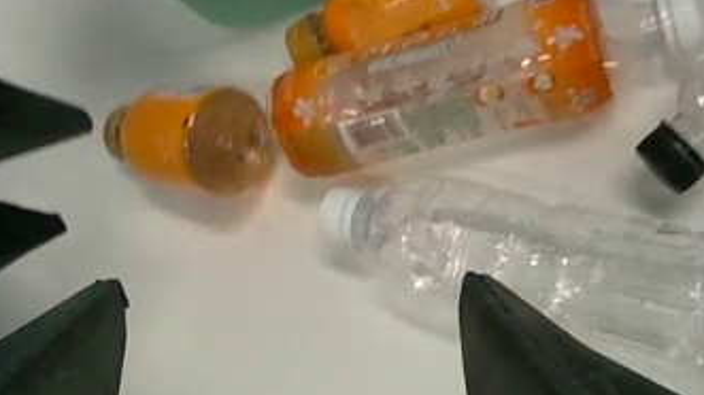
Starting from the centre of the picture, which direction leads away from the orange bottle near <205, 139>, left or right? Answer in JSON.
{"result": "right"}
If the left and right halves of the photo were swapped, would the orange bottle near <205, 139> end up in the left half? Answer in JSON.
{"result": "no"}
